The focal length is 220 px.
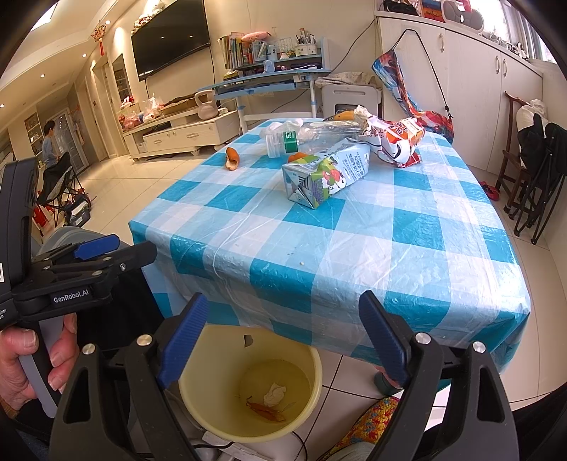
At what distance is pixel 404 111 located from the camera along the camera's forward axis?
0.91 meters

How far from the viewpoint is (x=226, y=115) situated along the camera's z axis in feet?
4.59

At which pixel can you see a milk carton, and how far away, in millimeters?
(326, 174), 206 millimeters

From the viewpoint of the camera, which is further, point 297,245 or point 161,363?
point 297,245

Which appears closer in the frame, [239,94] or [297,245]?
[297,245]

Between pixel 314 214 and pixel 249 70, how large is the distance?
5.232 feet

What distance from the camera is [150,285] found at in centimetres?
26.9

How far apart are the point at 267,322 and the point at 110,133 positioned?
426.8 centimetres

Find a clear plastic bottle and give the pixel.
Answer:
(308, 137)

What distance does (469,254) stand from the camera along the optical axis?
14.4cm

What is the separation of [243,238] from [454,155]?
16.10 inches

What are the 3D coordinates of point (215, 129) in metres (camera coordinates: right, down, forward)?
(-0.492, -0.785, 1.389)

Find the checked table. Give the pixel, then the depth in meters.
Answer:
(354, 248), 0.172 meters

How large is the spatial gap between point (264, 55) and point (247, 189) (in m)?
1.48

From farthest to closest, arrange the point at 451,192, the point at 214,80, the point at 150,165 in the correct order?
the point at 150,165
the point at 214,80
the point at 451,192

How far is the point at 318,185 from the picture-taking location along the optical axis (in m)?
0.20

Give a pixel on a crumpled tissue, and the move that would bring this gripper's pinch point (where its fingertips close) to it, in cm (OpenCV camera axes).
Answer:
[275,394], offset (-2.0, 31.2, 26.8)

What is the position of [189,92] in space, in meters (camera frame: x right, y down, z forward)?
(-0.892, -1.381, 1.598)

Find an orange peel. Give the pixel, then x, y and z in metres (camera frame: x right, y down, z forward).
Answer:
[232, 160], at (-0.082, -0.125, 0.330)

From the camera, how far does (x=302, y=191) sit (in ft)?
0.71

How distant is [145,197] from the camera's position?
4.219 ft

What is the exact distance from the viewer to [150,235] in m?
0.23

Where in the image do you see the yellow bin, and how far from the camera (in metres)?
(227, 418), 0.291 metres
